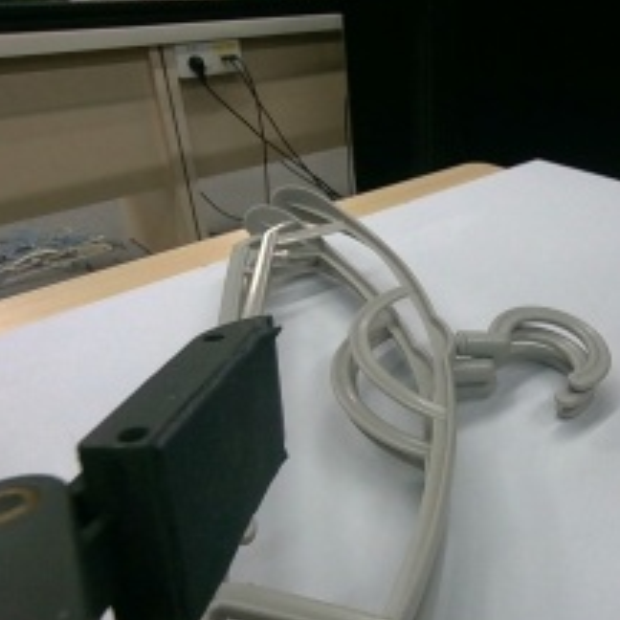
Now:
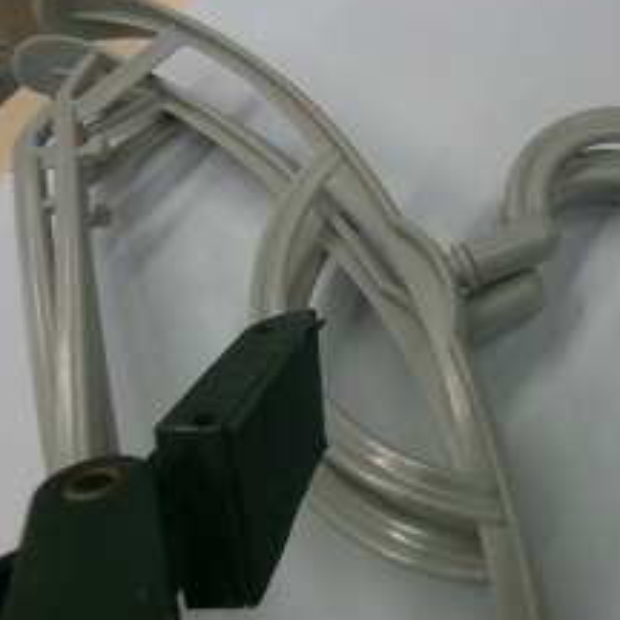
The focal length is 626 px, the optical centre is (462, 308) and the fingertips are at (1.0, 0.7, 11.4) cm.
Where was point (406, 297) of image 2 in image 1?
[427, 355]
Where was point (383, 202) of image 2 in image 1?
[431, 311]
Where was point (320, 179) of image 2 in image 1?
[397, 296]
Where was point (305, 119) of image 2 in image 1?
[402, 274]
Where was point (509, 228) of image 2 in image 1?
[488, 333]
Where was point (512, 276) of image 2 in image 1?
[482, 357]
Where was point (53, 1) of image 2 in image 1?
[282, 195]
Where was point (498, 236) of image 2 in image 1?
[481, 334]
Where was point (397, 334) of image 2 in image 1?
[417, 373]
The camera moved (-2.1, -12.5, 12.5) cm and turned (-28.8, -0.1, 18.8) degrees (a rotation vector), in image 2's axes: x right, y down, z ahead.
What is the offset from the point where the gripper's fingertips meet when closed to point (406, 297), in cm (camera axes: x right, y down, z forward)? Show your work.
Same point in image 1: (427, 355)
Lens distortion: small
Corrected for the turn = (427, 355) rotated by (28.8, 0.1, -18.8) degrees = (388, 39)
Shift in y = 39 − 297 = -258 px
Pixels from centre = 39 − 308 = -269 px
Depth = (focal length × move down − pixels from centre × move ahead) ÷ shift = (626 × (-12.5) − (-269) × 12.5) ÷ (-258) = (-7825 − (-3362.5)) ÷ (-258) = -4462.5 ÷ (-258) = 17.3 cm
Right of the camera = (x − centre x) × depth ÷ focal length = (406 − 462) × 17.3 ÷ 626 = -1.5 cm
Down from the camera = (y − centre y) × depth ÷ focal length = (297 − 308) × 17.3 ÷ 626 = -0.3 cm
From the fingertips = (right, down, depth) − fingertips = (-1.5, -0.3, 17.3) − (1.0, 0.7, 11.4) = (-2.5, -1.0, 5.9) cm
Would closing now pinch that exact spot? no
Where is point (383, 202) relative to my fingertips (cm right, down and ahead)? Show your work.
Same point in image 1: (431, 311)
Lens distortion: small
Corrected for the turn = (431, 311) rotated by (28.8, 0.1, -18.8) degrees = (374, -14)
Shift in y = -14 − 202 = -216 px
Pixels from centre = -14 − 308 = -322 px
Depth = (focal length × move down − pixels from centre × move ahead) ÷ shift = (626 × (-12.5) − (-322) × 12.5) ÷ (-216) = (-7825 − (-4025)) ÷ (-216) = -3800 ÷ (-216) = 17.6 cm
Right of the camera = (x − centre x) × depth ÷ focal length = (383 − 462) × 17.6 ÷ 626 = -2.2 cm
Down from the camera = (y − centre y) × depth ÷ focal length = (202 − 308) × 17.6 ÷ 626 = -3.0 cm
From the fingertips = (right, down, depth) − fingertips = (-2.2, -3.0, 17.6) − (1.0, 0.7, 11.4) = (-3.2, -3.7, 6.2) cm
Would closing now pinch that exact spot? no
